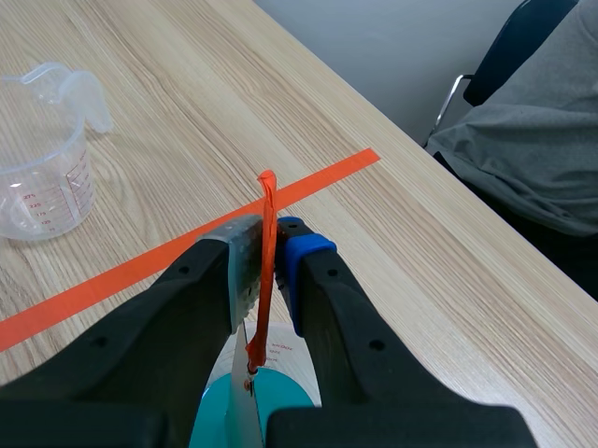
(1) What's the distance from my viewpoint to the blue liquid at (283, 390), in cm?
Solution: It's 21.4 centimeters away.
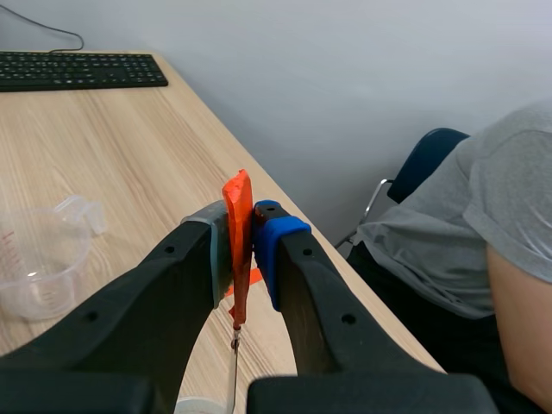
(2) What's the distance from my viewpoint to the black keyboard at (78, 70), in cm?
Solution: It's 65.2 centimeters away.
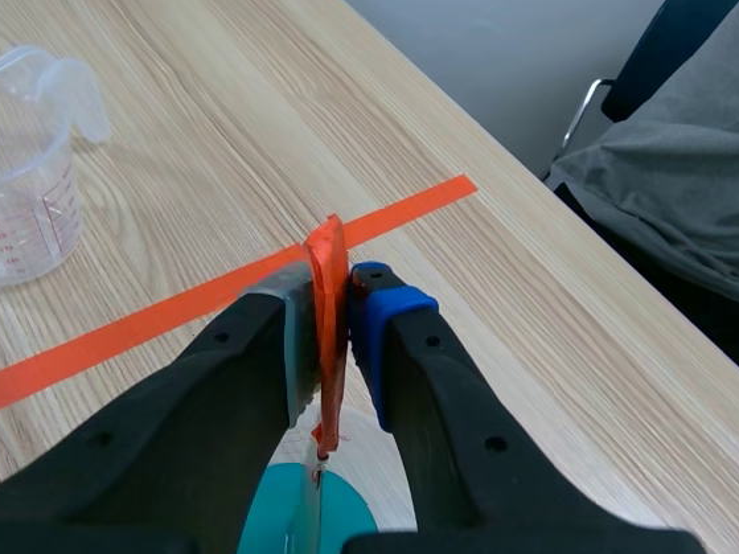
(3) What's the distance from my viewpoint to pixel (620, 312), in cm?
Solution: It's 37.5 centimeters away.
